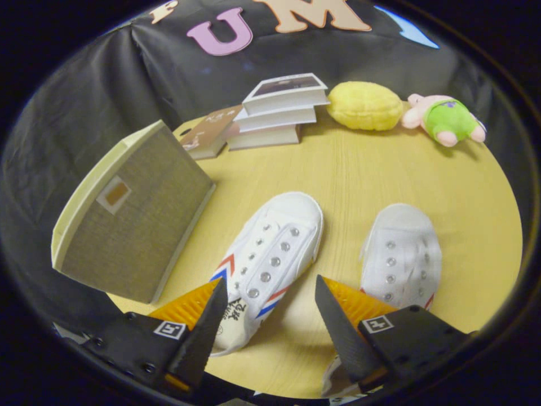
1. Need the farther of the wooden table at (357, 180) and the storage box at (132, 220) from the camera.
wooden table
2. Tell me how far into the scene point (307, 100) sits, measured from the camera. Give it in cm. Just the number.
30
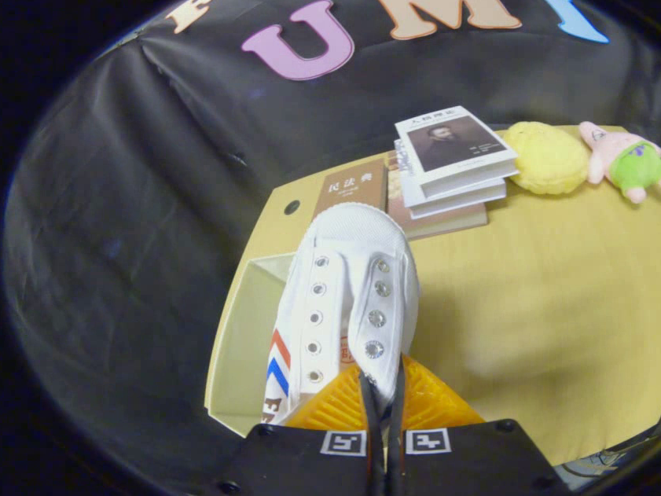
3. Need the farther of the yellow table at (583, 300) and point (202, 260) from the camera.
point (202, 260)
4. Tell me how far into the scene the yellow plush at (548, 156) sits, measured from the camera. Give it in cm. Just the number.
27
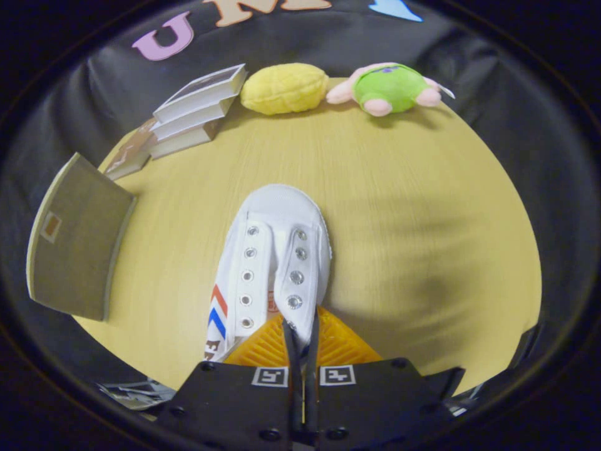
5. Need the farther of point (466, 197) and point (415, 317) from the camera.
point (466, 197)
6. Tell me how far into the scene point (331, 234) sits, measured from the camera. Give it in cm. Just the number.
22
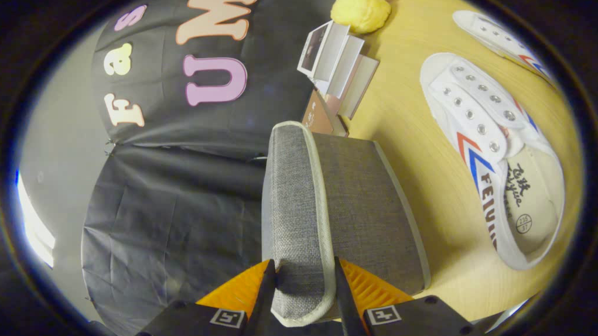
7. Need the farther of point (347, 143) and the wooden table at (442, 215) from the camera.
point (347, 143)
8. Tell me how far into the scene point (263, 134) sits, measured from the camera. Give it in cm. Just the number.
104
